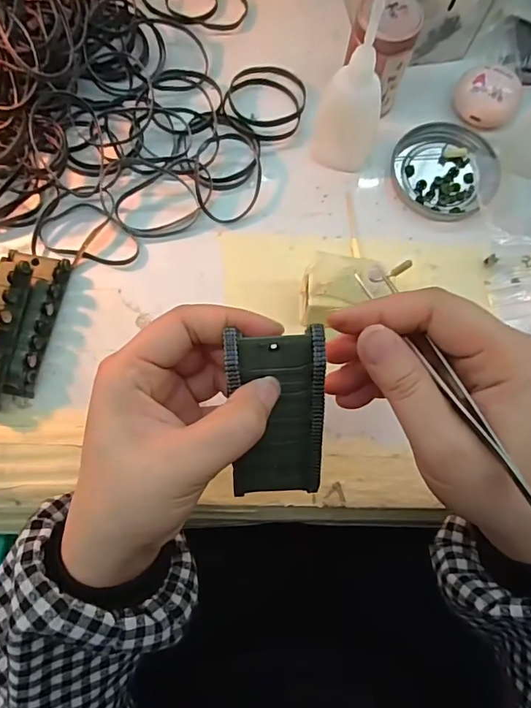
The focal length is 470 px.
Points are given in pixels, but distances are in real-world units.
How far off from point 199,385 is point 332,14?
13.99 inches

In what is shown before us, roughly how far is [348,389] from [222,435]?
0.08 m

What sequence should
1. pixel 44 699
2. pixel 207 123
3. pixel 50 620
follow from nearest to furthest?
pixel 50 620 < pixel 44 699 < pixel 207 123

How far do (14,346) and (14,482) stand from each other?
0.09 meters

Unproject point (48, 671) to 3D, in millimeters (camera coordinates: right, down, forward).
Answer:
(-102, 149, 198)

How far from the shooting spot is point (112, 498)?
0.601 feet

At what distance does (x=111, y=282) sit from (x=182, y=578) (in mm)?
211

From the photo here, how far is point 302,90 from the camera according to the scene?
0.40 metres

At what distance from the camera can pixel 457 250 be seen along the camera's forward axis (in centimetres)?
36.1

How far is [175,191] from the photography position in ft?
1.20

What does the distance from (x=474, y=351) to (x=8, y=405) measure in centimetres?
27.9

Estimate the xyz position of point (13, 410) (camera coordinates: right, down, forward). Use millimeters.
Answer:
(-168, 39, 300)

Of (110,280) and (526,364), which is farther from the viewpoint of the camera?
(110,280)

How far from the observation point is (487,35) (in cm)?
42.3

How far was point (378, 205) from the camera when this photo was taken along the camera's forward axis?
0.37 m

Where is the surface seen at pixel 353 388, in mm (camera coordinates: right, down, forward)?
(43, 19, 235)

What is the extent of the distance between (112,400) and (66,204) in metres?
0.22

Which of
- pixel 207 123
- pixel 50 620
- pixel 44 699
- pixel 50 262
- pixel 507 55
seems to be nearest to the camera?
pixel 50 620

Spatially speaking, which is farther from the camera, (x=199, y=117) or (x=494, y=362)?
(x=199, y=117)

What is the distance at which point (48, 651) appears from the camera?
193 millimetres

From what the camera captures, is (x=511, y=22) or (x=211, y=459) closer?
(x=211, y=459)

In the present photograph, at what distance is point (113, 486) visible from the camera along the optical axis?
184 millimetres

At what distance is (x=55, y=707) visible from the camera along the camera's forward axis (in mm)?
206
